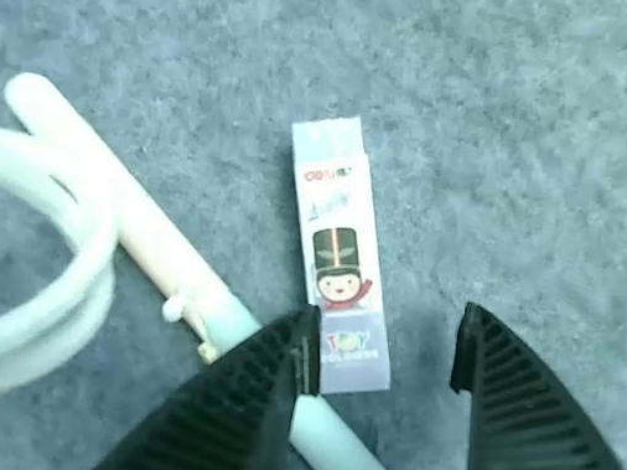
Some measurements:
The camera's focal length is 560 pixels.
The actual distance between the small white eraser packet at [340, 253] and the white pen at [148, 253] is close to 4.8 centimeters.
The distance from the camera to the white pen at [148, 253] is 14.4 centimeters.
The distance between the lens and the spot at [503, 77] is 14.4 centimeters.
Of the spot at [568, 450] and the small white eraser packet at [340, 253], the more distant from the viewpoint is the small white eraser packet at [340, 253].
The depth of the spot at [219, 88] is 15.4 centimeters.
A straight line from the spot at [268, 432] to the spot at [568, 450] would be 4.8 centimeters long.
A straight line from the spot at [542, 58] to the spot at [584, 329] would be 7.2 centimeters long.
